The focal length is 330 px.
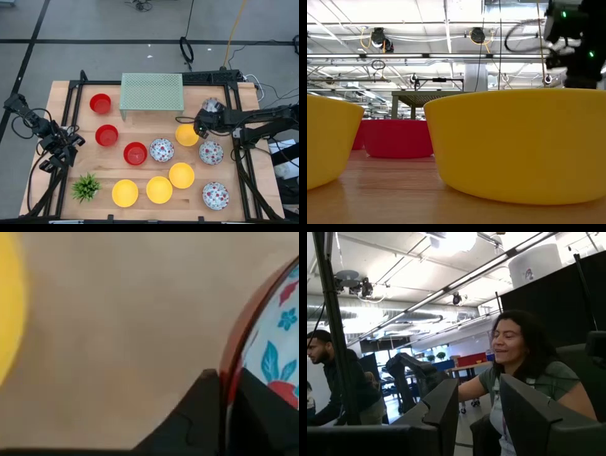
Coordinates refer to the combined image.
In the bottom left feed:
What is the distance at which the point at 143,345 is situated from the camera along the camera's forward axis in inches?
7.57

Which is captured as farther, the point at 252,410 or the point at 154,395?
the point at 154,395

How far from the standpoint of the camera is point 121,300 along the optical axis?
0.619 feet

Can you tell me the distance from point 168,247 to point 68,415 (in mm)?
111

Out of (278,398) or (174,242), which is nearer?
(278,398)

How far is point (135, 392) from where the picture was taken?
0.623 feet

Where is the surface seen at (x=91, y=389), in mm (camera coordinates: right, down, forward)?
(-30, 24, 182)

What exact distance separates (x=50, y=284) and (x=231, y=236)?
120mm

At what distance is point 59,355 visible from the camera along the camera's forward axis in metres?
0.177

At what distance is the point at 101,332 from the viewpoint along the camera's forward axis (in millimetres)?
184

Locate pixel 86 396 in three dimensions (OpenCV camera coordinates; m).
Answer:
(-0.032, 0.027, 0.181)

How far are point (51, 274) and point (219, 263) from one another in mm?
104

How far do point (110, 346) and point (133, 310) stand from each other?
0.025 m

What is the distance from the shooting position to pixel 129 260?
191 mm

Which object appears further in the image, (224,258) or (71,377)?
(224,258)

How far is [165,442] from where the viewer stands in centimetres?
6.1

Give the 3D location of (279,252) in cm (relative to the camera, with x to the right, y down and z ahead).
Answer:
(9.4, -6.6, 22.9)

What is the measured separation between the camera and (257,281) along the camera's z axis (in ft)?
0.726

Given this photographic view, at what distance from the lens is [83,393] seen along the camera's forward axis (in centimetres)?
18.0

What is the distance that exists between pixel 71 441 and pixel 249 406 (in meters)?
0.124

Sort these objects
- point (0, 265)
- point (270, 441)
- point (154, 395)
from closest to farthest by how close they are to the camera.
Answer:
point (270, 441)
point (0, 265)
point (154, 395)

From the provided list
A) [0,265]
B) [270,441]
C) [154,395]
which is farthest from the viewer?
[154,395]

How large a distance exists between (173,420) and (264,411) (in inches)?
0.82
